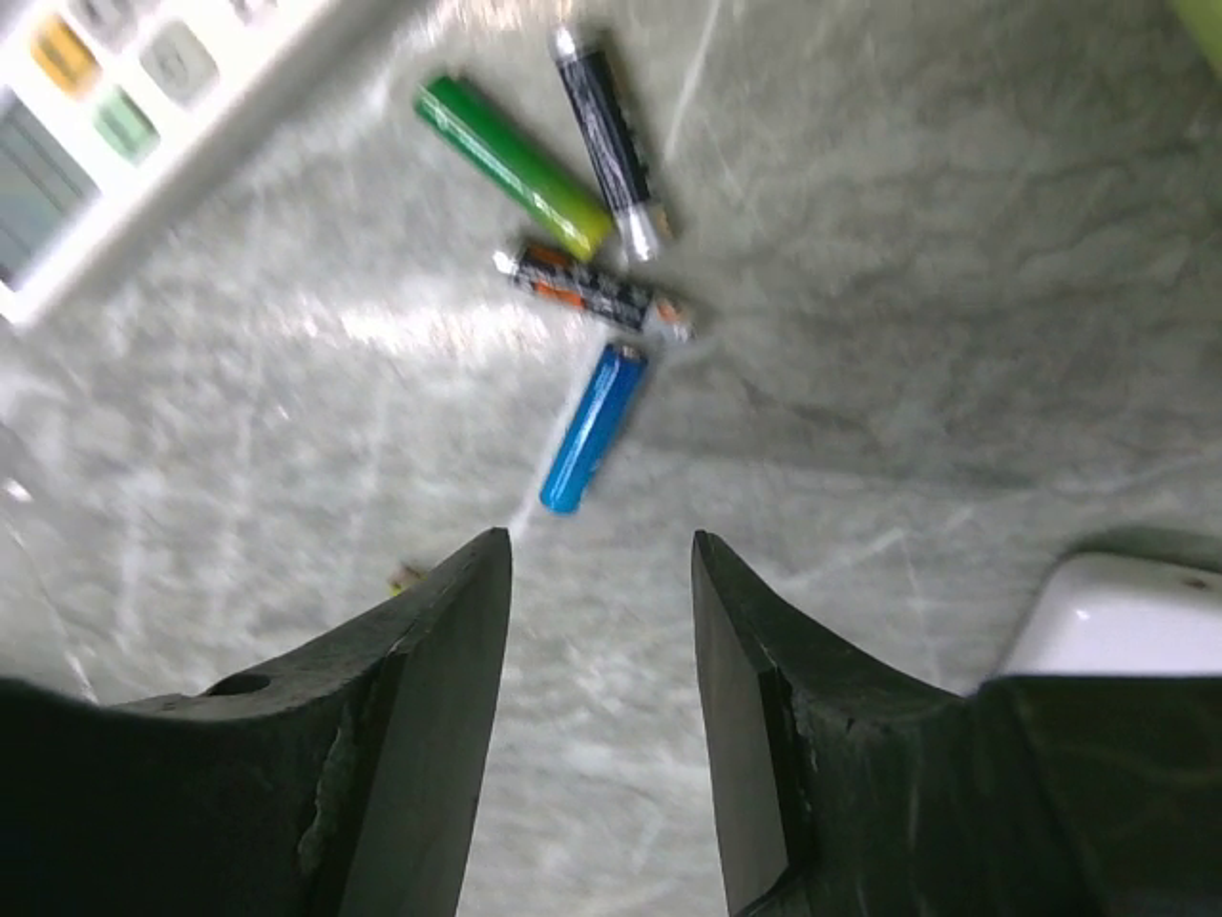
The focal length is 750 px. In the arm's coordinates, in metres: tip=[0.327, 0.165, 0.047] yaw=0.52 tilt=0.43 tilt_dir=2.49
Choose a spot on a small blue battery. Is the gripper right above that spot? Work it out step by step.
Small blue battery: pixel (621, 367)
Spot straight below the gripper: (629, 465)
Offset right in the picture ≈ 0.000 m
Offset up in the picture ≈ 0.026 m
Picture right, in the arm's axes = (cos(yaw), sin(yaw)) = (cos(0.52), sin(0.52)) = (0.868, 0.497)
Picture up, in the arm's axes = (-sin(yaw), cos(yaw)) = (-0.497, 0.868)
Move = offset right × picture right + offset up × picture up = 0.000 × (0.868, 0.497) + 0.026 × (-0.497, 0.868) = (-0.013, 0.023) m
New position = tip + move = (0.327, 0.165) + (-0.013, 0.023) = (0.314, 0.188) m
Distance to move = √((-0.013)² + 0.023²) = 0.026 m
Lined up (within 0.02 m)? 0.026 ≥ 0.02, so no
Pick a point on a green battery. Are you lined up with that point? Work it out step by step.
Green battery: pixel (451, 106)
Spot straight below the gripper: (629, 465)
Offset right in the picture ≈ -0.031 m
Offset up in the picture ≈ 0.078 m
Picture right, in the arm's axes = (cos(yaw), sin(yaw)) = (cos(0.52), sin(0.52)) = (0.868, 0.497)
Picture up, in the arm's axes = (-sin(yaw), cos(yaw)) = (-0.497, 0.868)
Move = offset right × picture right + offset up × picture up = -0.031 × (0.868, 0.497) + 0.078 × (-0.497, 0.868) = (-0.066, 0.052) m
New position = tip + move = (0.327, 0.165) + (-0.066, 0.052) = (0.261, 0.217) m
Distance to move = √((-0.066)² + 0.052²) = 0.084 m
Lined up (within 0.02 m)? 0.084 ≥ 0.02, so no
